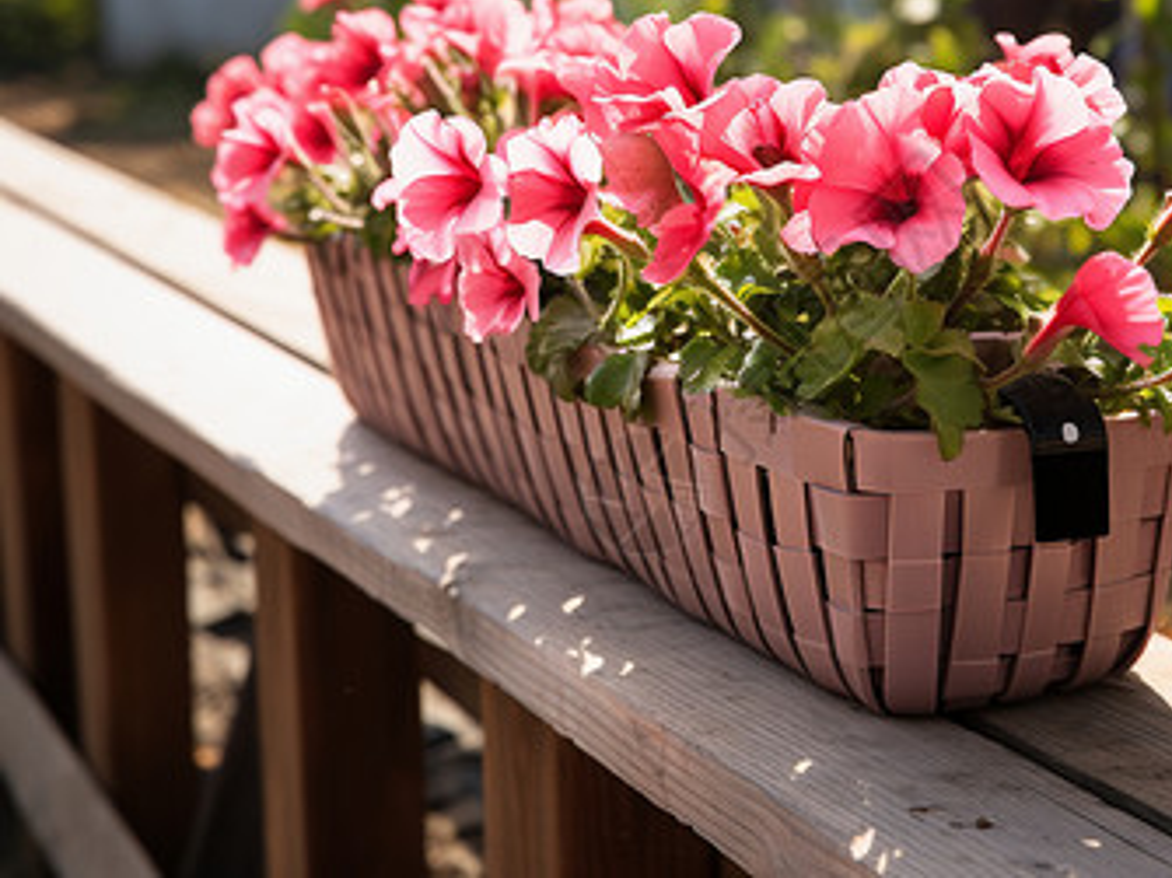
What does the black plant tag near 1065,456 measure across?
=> 4 cm
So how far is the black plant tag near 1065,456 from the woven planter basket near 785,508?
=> 14 cm
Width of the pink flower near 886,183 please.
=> 8 cm
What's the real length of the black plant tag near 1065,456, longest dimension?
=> 8 cm
